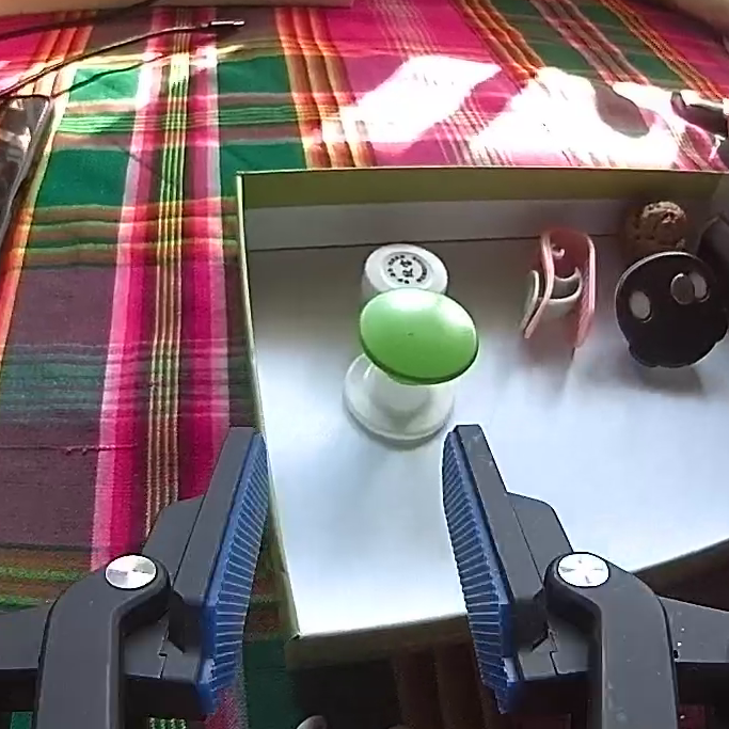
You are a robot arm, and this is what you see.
**Question:** If columns are counted from the image's left edge, is the pink clip located at <564, 282>'s column number minus the green-capped knob located at <421, 335>'s negative or positive? Answer in JSON.
**Answer:** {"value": "positive"}

**Question:** Assuming the lens faces south, is the pink clip located at <564, 282> west or east of the green-capped knob located at <421, 335>? Answer in JSON.
**Answer:** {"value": "west"}

